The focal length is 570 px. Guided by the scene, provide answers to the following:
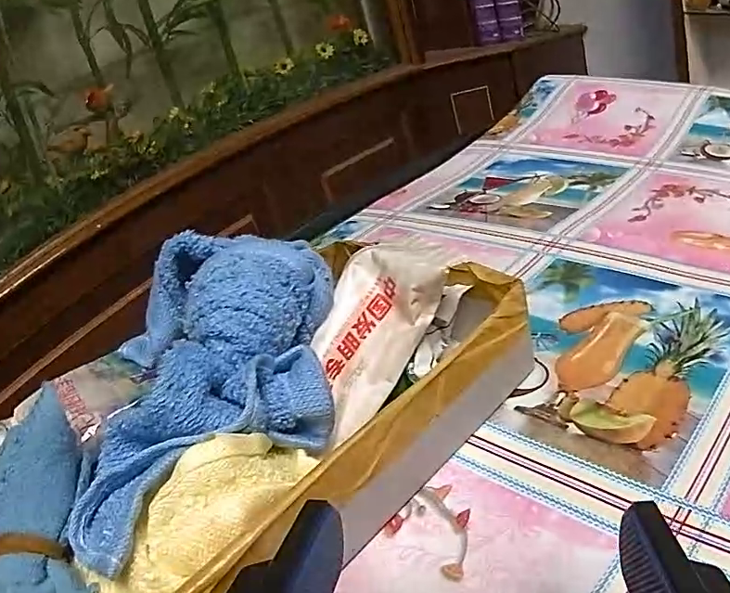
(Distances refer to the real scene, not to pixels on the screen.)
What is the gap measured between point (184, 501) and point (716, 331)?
22.7cm

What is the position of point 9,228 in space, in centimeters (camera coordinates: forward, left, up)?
(88.3, 64.6, 13.7)

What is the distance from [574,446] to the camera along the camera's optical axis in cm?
19.6

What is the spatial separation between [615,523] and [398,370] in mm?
102

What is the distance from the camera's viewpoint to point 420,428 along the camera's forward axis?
19.0 cm

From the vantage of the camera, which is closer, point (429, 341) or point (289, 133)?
point (429, 341)

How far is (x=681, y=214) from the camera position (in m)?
0.323

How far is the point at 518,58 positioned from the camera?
137.6cm

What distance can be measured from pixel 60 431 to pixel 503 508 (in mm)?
152

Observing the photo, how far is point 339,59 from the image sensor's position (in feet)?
4.156

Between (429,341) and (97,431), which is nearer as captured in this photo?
(97,431)

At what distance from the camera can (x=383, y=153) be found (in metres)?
1.352

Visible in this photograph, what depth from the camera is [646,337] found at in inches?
9.22

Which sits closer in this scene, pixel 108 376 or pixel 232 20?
pixel 108 376

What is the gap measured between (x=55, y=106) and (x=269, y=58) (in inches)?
19.18

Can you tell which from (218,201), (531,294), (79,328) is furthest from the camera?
(218,201)

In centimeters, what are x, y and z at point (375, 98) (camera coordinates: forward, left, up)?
(129.7, -1.0, 46.5)

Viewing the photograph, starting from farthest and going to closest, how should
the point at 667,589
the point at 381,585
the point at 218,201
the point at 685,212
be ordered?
the point at 218,201 → the point at 685,212 → the point at 381,585 → the point at 667,589

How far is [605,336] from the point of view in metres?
0.245

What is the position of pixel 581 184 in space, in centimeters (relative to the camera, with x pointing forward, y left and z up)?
(40.3, -15.8, 8.7)

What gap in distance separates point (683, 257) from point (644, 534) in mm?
240

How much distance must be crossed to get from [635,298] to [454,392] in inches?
4.94

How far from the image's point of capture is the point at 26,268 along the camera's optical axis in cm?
86.1
